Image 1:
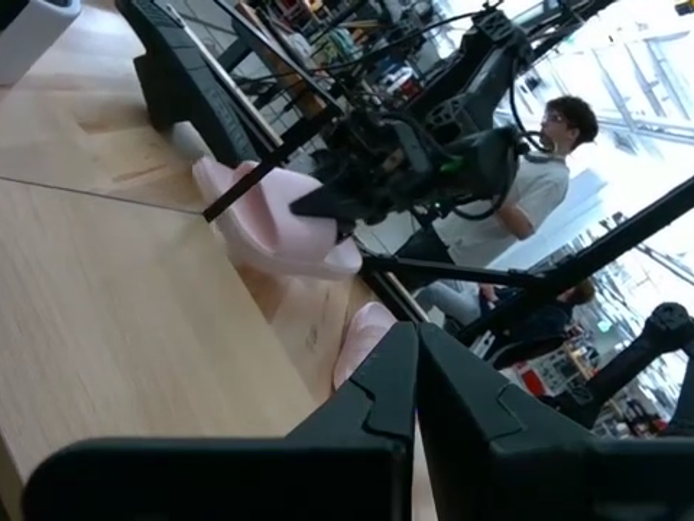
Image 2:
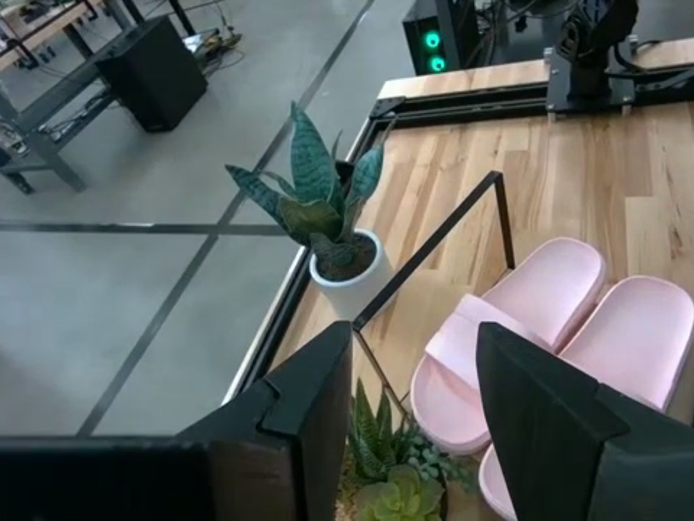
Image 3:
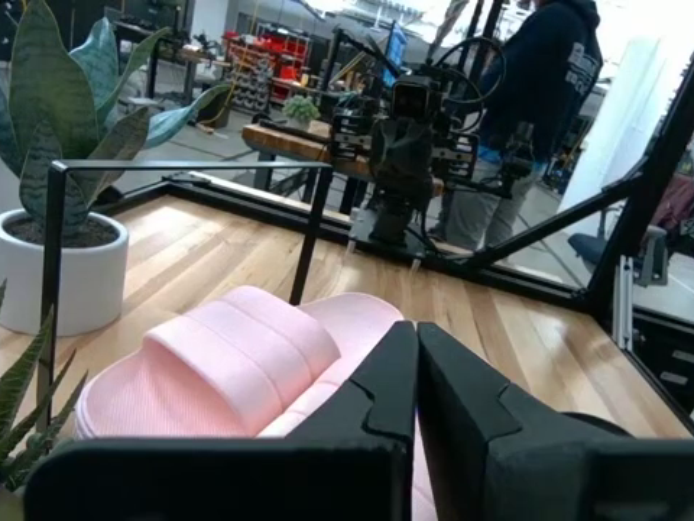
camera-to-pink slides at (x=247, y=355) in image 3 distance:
0.25 meters
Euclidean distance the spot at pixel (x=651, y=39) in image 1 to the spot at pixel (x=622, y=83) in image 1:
0.36 meters
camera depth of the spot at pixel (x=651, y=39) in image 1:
3.57 meters
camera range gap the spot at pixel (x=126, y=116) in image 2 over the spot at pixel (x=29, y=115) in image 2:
0.93 meters
